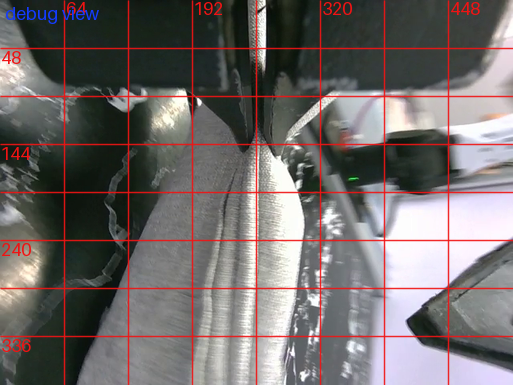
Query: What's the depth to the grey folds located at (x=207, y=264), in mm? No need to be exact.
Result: 131 mm
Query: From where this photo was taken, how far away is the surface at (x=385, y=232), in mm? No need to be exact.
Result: 716 mm
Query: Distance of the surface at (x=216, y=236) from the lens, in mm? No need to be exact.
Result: 131 mm
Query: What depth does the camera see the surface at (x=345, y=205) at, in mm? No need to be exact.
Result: 498 mm
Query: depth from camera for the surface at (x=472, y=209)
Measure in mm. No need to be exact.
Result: 718 mm
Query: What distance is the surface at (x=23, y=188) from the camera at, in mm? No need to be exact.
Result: 135 mm
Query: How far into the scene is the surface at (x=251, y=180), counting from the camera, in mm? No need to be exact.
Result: 125 mm
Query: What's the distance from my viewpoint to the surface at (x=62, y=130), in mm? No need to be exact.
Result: 152 mm
